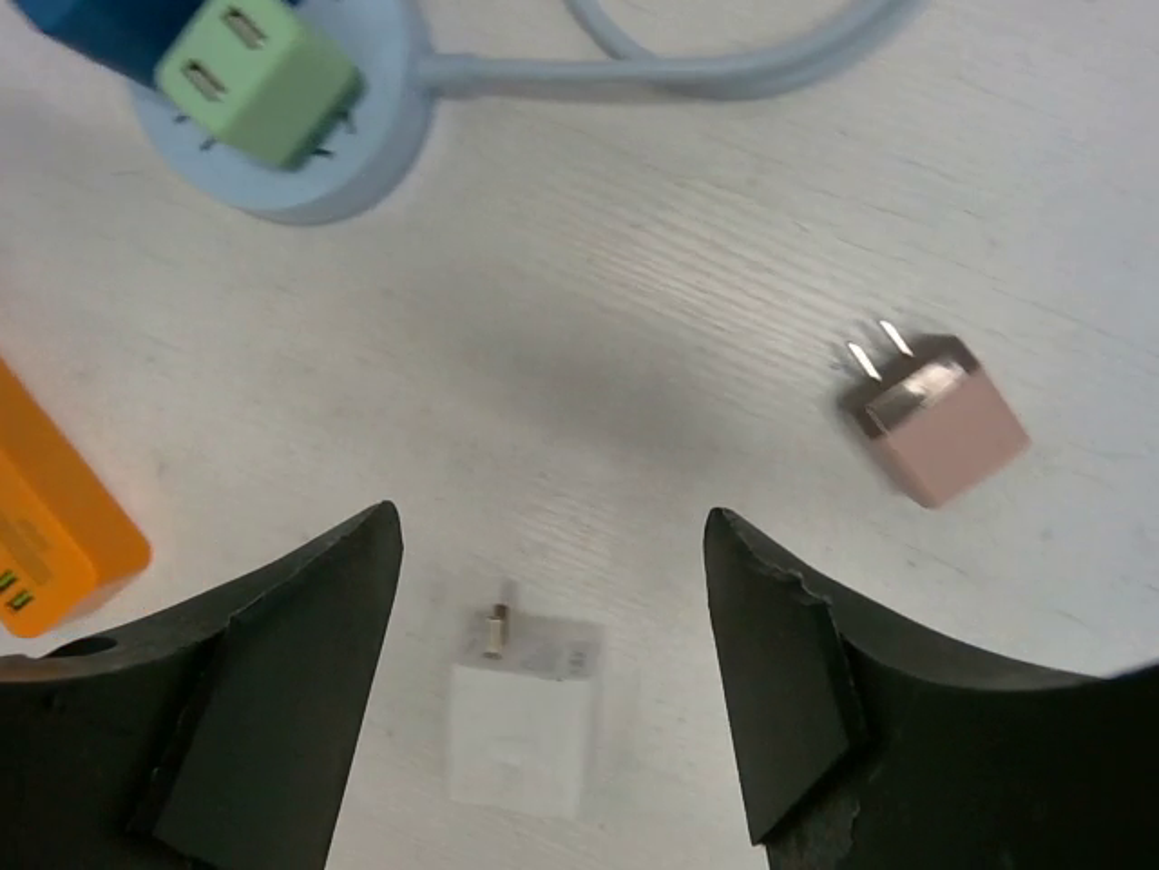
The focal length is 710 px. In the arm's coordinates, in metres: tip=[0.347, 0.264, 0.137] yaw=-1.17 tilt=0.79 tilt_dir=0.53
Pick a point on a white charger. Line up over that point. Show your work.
White charger: pixel (526, 680)
Where the gripper would land: (606, 458)
Offset right in the image ≈ -0.024 m
Offset up in the image ≈ -0.077 m
Image right, in the arm's axes = (cos(yaw), sin(yaw)) = (cos(-1.17), sin(-1.17)) = (0.390, -0.921)
Image up, in the arm's axes = (-sin(yaw), cos(yaw)) = (0.921, 0.390)
Move = offset right × image right + offset up × image up = -0.024 × (0.390, -0.921) + (-0.077) × (0.921, 0.390) = (-0.080, -0.008) m
Target = tip + move = (0.347, 0.264) + (-0.080, -0.008) = (0.267, 0.256) m
Distance to move = √((-0.080)² + (-0.008)²) = 0.080 m
Already lined up (within 0.02 m)? 0.080 ≥ 0.02, so no
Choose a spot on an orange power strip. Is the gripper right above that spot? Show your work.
Orange power strip: pixel (69, 542)
Where the gripper would land: (606, 458)
Offset right in the image ≈ -0.201 m
Offset up in the image ≈ -0.033 m
Image right, in the arm's axes = (cos(yaw), sin(yaw)) = (cos(-1.17), sin(-1.17)) = (0.390, -0.921)
Image up, in the arm's axes = (-sin(yaw), cos(yaw)) = (0.921, 0.390)
Move = offset right × image right + offset up × image up = -0.201 × (0.390, -0.921) + (-0.033) × (0.921, 0.390) = (-0.109, 0.172) m
Target = tip + move = (0.347, 0.264) + (-0.109, 0.172) = (0.238, 0.436) m
Distance to move = √((-0.109)² + 0.172²) = 0.204 m
Lined up (within 0.02 m)? 0.204 ≥ 0.02, so no
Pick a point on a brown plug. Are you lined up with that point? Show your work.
Brown plug: pixel (931, 412)
Where the gripper would land: (606, 458)
Offset right in the image ≈ 0.108 m
Offset up in the image ≈ 0.021 m
Image right, in the arm's axes = (cos(yaw), sin(yaw)) = (cos(-1.17), sin(-1.17)) = (0.390, -0.921)
Image up, in the arm's axes = (-sin(yaw), cos(yaw)) = (0.921, 0.390)
Move = offset right × image right + offset up × image up = 0.108 × (0.390, -0.921) + 0.021 × (0.921, 0.390) = (0.061, -0.091) m
Target = tip + move = (0.347, 0.264) + (0.061, -0.091) = (0.408, 0.173) m
Distance to move = √(0.061² + (-0.091)²) = 0.110 m
Lined up (within 0.02 m)? 0.110 ≥ 0.02, so no
